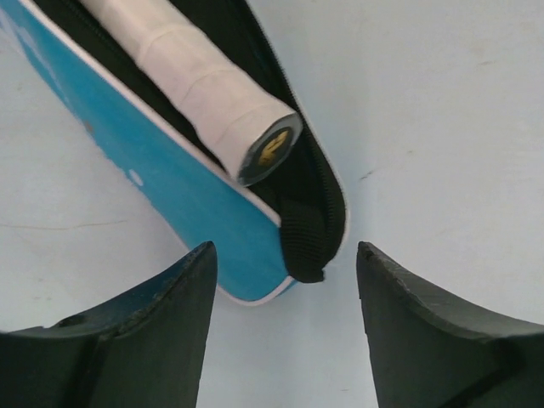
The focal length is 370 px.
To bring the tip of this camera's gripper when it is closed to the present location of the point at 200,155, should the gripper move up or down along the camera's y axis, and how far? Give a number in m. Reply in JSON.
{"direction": "up", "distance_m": 0.037}

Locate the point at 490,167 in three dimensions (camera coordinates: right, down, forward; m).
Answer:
(0.103, -0.018, 0.167)

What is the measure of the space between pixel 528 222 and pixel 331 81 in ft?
0.391

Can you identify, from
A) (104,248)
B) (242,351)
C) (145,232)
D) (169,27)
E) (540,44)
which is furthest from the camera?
(104,248)

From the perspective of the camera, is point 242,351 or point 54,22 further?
point 242,351

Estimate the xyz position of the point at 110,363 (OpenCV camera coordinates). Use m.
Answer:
(-0.027, 0.026, 0.062)

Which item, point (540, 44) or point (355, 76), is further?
point (355, 76)

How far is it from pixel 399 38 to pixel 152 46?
0.118m

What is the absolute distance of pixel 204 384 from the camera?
0.271 meters

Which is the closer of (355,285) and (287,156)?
(287,156)

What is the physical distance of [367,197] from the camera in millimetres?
195

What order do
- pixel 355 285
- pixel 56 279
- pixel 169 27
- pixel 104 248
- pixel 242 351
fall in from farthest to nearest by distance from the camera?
pixel 56 279 > pixel 104 248 > pixel 242 351 > pixel 355 285 > pixel 169 27

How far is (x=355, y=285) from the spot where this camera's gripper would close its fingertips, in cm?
7.6

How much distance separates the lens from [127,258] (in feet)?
0.939

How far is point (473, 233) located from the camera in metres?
0.175

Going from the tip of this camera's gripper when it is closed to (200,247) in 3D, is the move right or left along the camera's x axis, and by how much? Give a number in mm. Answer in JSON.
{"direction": "left", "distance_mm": 33}

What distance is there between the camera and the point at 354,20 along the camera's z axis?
184 mm

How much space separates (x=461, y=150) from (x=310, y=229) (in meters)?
0.088

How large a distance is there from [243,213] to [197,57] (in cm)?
6.2

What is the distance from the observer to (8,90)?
0.318 metres

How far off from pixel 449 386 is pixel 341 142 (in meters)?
0.150

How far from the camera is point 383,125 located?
0.608ft

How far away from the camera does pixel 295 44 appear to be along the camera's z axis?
7.86 inches

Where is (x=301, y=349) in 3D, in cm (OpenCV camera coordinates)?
(1.9, 9.2, 22.9)

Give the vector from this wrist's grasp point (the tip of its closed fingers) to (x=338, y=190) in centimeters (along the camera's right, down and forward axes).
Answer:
(2.3, -2.4, 0.7)

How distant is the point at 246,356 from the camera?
250 millimetres

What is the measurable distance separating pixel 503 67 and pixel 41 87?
1.055 feet
